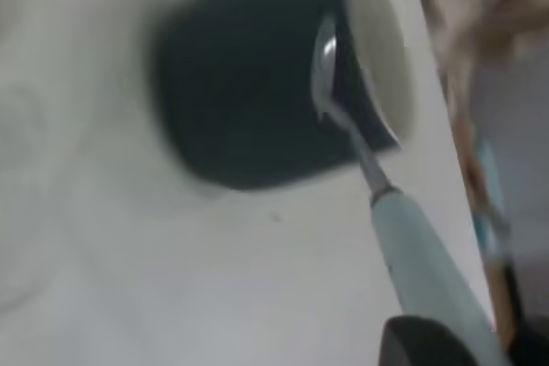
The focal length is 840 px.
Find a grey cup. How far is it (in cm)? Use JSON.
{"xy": [251, 89], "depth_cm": 32.9}
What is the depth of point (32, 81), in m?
0.285
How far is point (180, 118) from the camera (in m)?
0.350
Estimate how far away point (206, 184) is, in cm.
37.8
